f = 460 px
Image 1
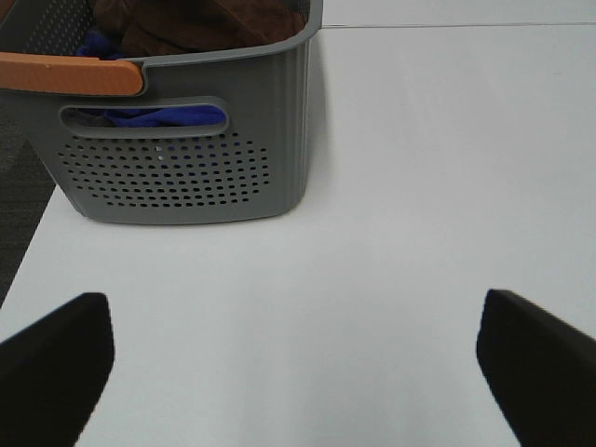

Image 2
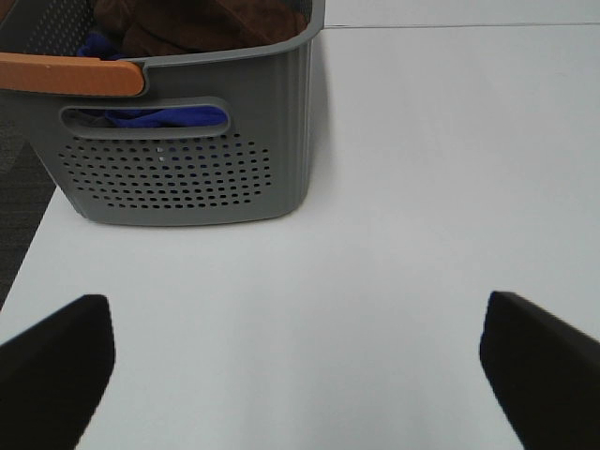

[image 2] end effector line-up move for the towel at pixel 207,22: 8.6 centimetres to the left, 7.7 centimetres up.
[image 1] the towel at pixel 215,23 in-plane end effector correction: 7.6 centimetres to the left, 7.6 centimetres up.
